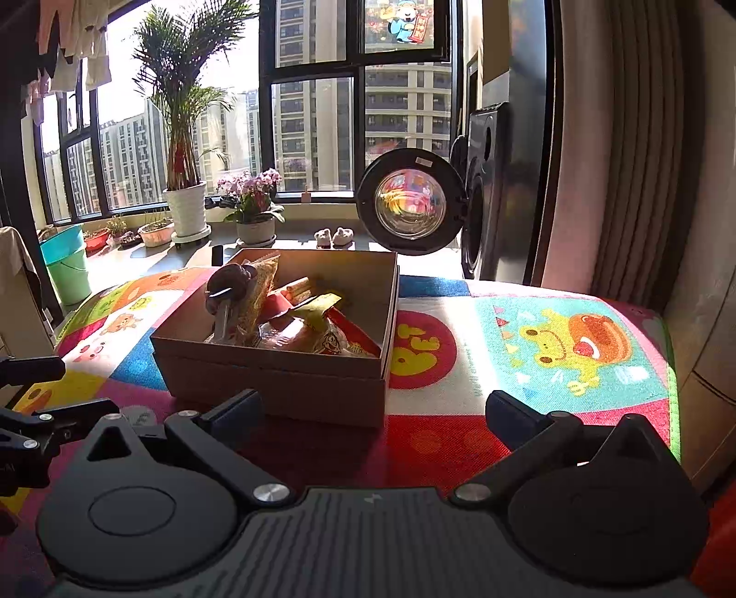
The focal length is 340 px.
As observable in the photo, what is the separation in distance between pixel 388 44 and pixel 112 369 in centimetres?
239.6

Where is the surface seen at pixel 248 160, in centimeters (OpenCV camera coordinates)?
(-97.0, -118.3, 235.9)

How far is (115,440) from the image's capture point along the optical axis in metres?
0.07

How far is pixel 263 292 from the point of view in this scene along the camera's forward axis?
30.9cm

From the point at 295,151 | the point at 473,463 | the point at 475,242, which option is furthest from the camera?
the point at 295,151

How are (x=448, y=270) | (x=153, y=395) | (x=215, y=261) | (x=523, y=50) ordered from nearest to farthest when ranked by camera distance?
(x=153, y=395), (x=523, y=50), (x=215, y=261), (x=448, y=270)

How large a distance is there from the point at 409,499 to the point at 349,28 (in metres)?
2.58

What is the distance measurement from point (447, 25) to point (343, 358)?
7.106 ft

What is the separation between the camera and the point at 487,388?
297mm

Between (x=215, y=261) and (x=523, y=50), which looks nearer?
(x=523, y=50)

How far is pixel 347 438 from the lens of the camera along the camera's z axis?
252mm

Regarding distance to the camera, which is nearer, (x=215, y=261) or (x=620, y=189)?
(x=620, y=189)

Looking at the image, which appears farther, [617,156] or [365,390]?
[617,156]

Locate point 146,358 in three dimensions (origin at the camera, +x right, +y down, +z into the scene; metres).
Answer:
(-0.258, 0.051, 0.326)

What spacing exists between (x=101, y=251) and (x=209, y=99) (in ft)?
5.47

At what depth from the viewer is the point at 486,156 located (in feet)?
3.19

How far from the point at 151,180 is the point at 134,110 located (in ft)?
2.42

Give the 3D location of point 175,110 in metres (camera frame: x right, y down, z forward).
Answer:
(-1.431, -1.467, 1.864)

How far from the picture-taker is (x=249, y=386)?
248mm

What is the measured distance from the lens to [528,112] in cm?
59.6

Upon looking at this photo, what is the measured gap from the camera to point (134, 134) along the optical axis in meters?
2.33

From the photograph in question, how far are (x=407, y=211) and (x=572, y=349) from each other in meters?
1.40

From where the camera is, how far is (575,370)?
30.9 cm
